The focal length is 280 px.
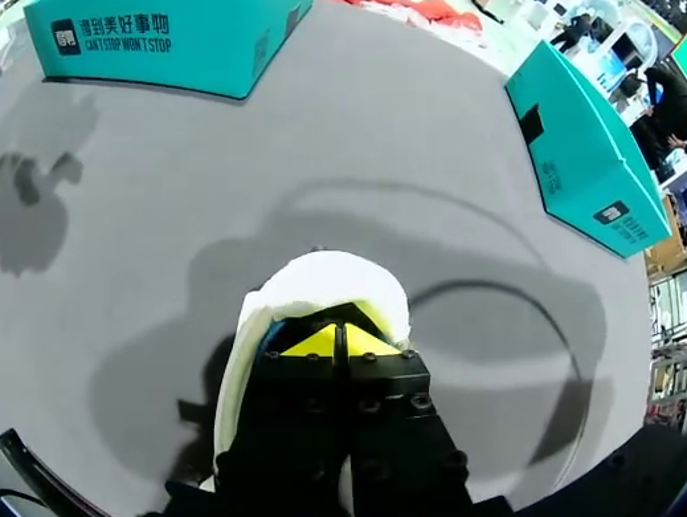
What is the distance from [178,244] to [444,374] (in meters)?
0.23

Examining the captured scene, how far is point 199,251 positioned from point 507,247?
29.5cm

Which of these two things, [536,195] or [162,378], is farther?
[536,195]

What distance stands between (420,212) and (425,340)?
4.45 inches

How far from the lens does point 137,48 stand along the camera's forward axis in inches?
6.27

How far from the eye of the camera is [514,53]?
2.33 m

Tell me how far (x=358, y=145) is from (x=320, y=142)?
0.120 ft

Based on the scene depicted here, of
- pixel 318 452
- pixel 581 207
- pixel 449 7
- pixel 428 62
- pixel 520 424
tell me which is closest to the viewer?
pixel 318 452

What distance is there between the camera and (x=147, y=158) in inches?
7.50

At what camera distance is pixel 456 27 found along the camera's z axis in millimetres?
1572

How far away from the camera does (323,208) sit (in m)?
0.22

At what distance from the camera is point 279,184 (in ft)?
0.71

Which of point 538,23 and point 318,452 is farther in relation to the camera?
point 538,23

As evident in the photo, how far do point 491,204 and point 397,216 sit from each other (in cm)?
12.8

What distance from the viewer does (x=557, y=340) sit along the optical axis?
0.25 m

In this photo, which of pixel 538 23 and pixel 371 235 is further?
pixel 538 23

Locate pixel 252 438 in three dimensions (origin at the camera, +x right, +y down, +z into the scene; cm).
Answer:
(-2.2, 4.6, 5.8)

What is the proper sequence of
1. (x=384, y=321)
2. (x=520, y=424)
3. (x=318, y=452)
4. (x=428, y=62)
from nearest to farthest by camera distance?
(x=318, y=452) < (x=384, y=321) < (x=520, y=424) < (x=428, y=62)

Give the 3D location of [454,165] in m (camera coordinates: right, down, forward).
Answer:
(0.124, -0.101, 0.282)

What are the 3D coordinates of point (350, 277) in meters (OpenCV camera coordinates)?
(0.003, 0.008, 0.114)

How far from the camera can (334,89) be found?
269 millimetres

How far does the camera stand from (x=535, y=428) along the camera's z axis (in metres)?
0.21

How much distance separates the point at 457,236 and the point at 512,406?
0.19 meters
